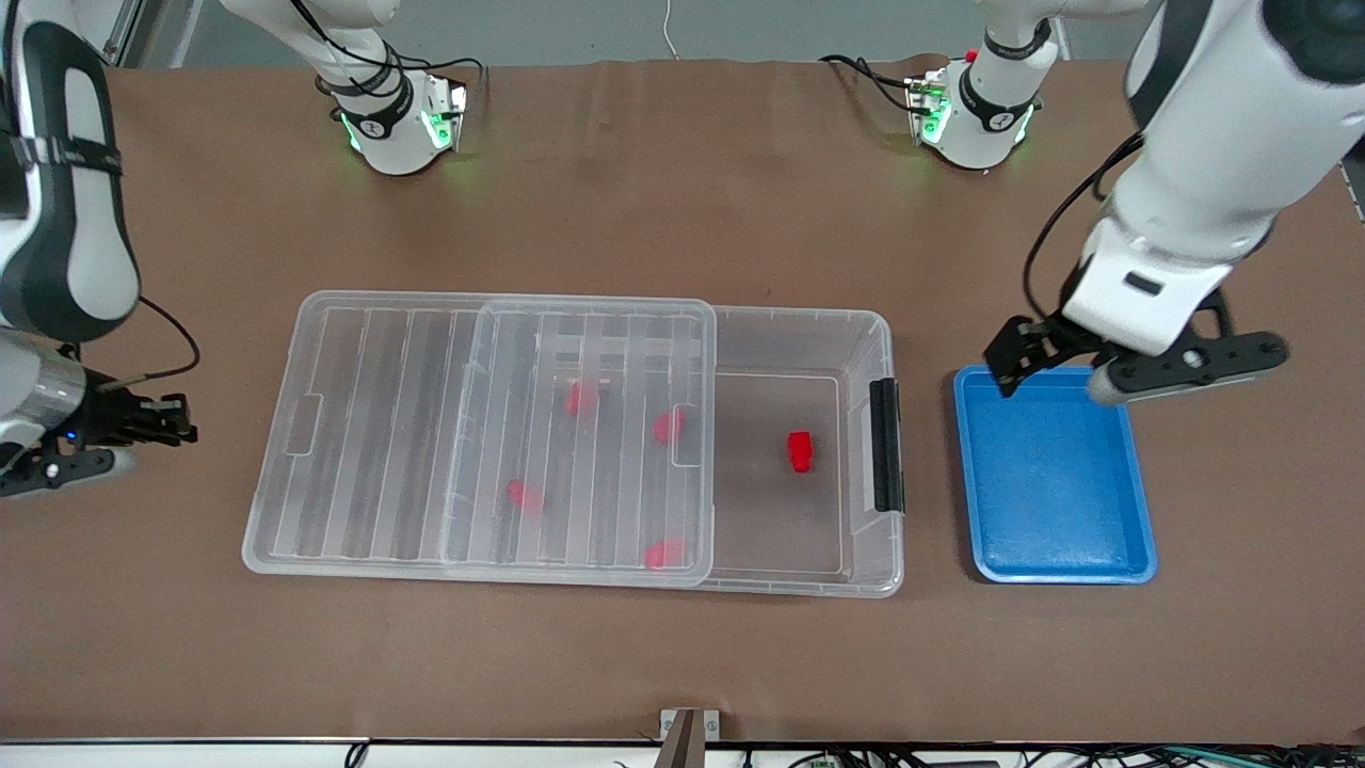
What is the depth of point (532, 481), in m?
0.903
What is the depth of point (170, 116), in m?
1.350
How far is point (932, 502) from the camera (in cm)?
107.1
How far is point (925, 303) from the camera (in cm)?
119.1
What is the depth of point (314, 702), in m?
0.985
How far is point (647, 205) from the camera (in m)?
1.262
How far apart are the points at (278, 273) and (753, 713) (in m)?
1.091
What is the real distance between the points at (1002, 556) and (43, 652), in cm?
142.9
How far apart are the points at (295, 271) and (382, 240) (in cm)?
15.9
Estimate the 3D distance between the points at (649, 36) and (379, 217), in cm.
160.4
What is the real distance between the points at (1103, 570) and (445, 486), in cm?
94.8
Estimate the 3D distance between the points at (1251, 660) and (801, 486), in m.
0.672
